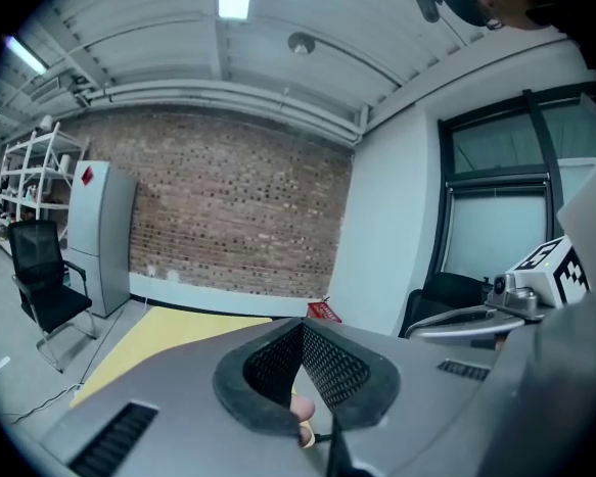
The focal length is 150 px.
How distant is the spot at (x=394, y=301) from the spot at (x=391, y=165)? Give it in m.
1.26 metres
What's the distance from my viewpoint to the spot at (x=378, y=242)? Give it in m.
1.35 metres
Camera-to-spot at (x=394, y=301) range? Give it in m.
1.05 metres
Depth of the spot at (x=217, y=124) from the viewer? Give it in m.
1.44 metres
